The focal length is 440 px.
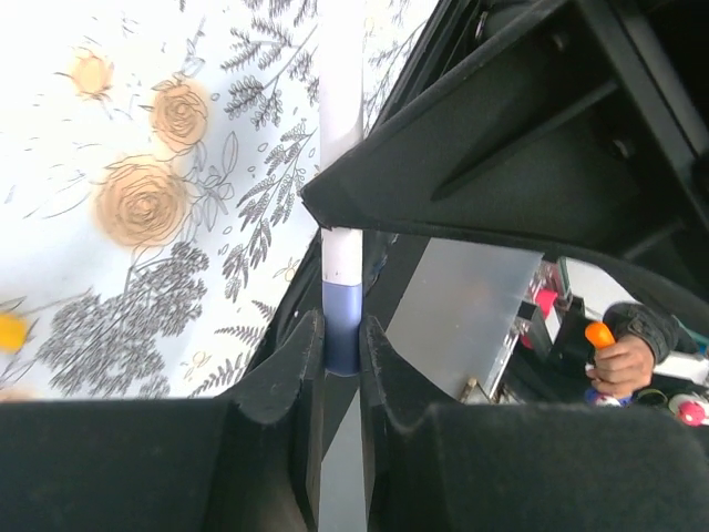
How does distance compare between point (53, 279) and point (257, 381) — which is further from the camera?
point (53, 279)

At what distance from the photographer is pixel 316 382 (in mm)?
98

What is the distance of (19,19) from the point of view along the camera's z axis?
0.461 feet

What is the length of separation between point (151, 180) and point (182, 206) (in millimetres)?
19

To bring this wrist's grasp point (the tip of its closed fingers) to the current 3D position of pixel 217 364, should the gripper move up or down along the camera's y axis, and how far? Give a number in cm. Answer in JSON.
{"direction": "down", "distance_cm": 3.6}

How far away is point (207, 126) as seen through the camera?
202 mm

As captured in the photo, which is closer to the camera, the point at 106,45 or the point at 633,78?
the point at 633,78

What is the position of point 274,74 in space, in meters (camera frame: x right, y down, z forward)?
(-0.037, -0.100, 0.221)

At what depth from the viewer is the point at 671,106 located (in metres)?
0.092

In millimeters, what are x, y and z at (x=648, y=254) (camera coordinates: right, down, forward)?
(78, -4, 111)

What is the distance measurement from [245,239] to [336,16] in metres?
0.149

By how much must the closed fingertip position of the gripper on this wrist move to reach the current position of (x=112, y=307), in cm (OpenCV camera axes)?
(-10.3, -0.1, 4.3)

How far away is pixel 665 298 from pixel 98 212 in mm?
197

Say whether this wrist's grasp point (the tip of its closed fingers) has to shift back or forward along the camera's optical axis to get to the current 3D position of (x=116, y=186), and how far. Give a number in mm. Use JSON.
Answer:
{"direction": "forward", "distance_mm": 30}

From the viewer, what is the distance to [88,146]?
16.6cm

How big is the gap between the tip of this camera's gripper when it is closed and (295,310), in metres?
0.145

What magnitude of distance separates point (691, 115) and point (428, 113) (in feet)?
0.189

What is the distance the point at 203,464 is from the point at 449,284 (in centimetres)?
44.6

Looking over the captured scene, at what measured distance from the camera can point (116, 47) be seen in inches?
6.45

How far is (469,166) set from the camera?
0.378 ft

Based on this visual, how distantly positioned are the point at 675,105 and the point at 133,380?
9.04 inches

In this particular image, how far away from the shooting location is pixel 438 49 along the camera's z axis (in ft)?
1.038

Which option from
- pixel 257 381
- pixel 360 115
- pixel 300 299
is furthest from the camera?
pixel 300 299

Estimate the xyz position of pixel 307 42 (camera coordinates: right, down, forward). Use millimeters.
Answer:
(-21, -121, 231)

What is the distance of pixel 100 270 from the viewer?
0.603 feet

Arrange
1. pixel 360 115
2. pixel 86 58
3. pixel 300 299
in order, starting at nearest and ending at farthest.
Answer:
pixel 360 115 → pixel 86 58 → pixel 300 299

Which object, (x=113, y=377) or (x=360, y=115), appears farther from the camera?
(x=113, y=377)
